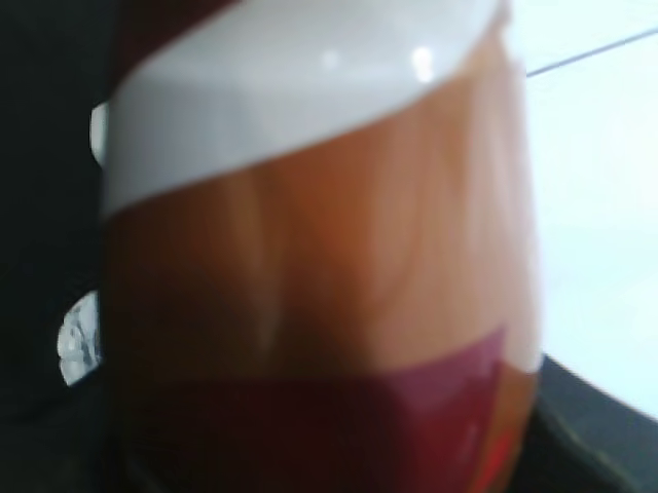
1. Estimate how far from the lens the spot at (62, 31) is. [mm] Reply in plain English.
Relative to the camera, the spot at (62, 31) sits at a depth of 246 millimetres.
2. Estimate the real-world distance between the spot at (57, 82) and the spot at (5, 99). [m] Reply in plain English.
In the real scene, the spot at (57, 82) and the spot at (5, 99) are separated by 0.031 metres, point to point.
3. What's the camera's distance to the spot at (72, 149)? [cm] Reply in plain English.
Measured from the camera, the spot at (72, 149) is 22.8 centimetres away.
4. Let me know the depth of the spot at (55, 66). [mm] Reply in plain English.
From where the picture was taken, the spot at (55, 66) is about 235 millimetres away.
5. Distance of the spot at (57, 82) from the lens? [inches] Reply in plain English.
From the lens, the spot at (57, 82) is about 9.1 inches away.
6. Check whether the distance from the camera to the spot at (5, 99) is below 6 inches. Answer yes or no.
No
